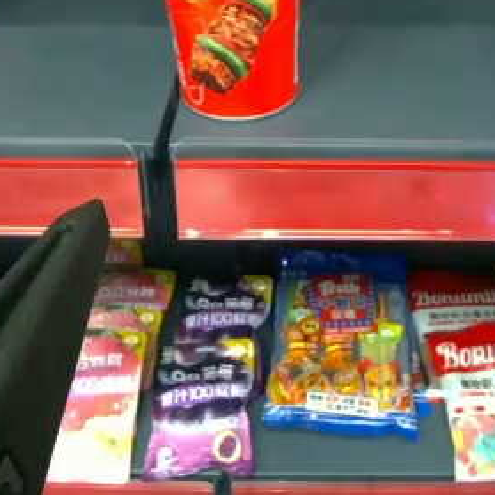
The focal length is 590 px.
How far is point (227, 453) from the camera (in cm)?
58.7
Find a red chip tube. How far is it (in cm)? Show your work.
Pixel: (227, 9)
Endpoints: (171, 20), (297, 20)
Size in pixels = 297 − 171 = 126 px
Physical size ≈ 6.0 cm
Distance = focal length × physical size / size in pixels = 590 × 6.0 / 126 = 28.1 cm
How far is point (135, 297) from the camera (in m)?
0.706
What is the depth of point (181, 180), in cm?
28.5
